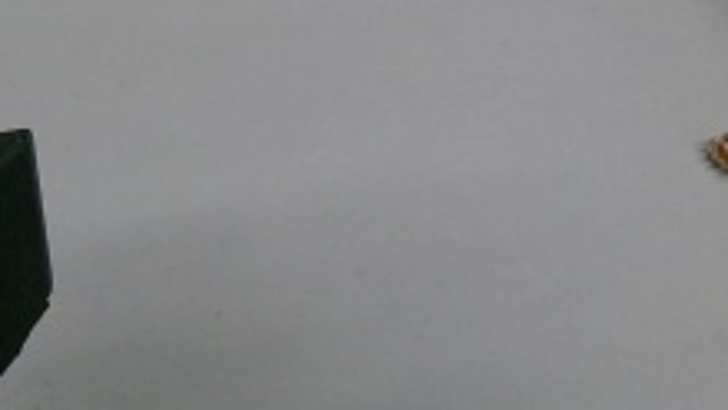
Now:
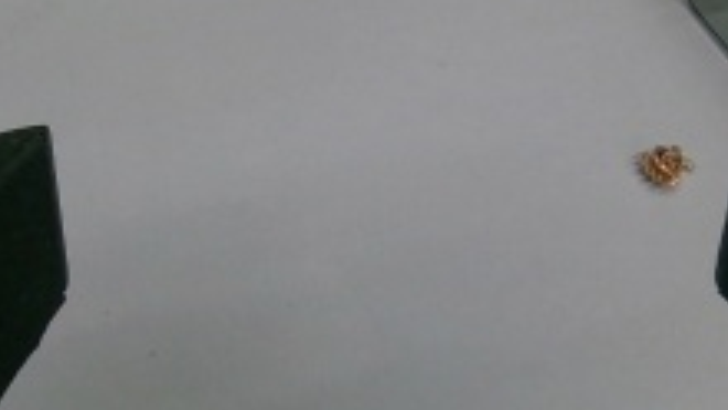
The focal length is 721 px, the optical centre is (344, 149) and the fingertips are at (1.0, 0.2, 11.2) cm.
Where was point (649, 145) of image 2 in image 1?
[715, 132]
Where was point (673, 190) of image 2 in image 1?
out of view
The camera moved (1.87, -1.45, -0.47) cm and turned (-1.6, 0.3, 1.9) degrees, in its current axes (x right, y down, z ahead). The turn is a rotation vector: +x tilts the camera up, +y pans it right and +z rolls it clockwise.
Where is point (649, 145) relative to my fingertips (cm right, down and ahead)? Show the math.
Match in image 1: (715, 132)
Lens distortion: small
Corrected for the turn = (715, 132) rotated by (1.6, -0.3, -1.9) degrees = (710, 100)
Parallax in x = 710 - 649 = 61 px
Pixels from centre = 710 - 344 = 366 px
Depth = (focal length * move right - pixels from centre * move ahead) / parallax = (721 * 1.87 - 366 * (-0.47)) / 61 = (1348.27 - (-172.02)) / 61 = 1520.29 / 61 = 24.9 cm
Right of the camera = (x - centre x) * depth / focal length = (649 - 344) * 24.9 / 721 = 10.5 cm
Down from the camera = (y - centre y) * depth / focal length = (145 - 149) * 24.9 / 721 = -0.1 cm
From the fingertips = (right, down, depth) - fingertips = (10.5, -0.1, 24.9) - (1.0, 0.2, 11.2) = (9.5, -0.3, 13.7) cm
Would closing now pinch that exact spot? no
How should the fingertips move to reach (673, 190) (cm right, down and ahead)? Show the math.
Match in image 1: out of view, so can't triangulate
Depth by eye: about 24.1 cm
Right of the camera = (x - centre x) * depth / focal length = (673 - 344) * 24.1 / 721 = 11.0 cm
Down from the camera = (y - centre y) * depth / focal length = (190 - 149) * 24.1 / 721 = 1.4 cm
From the fingertips = (right, down, depth) - fingertips = (11.0, 1.4, 24.1) - (1.0, 0.2, 11.2) = (10.0, 1.2, 12.9) cm
Would closing now pinch that exact spot? no
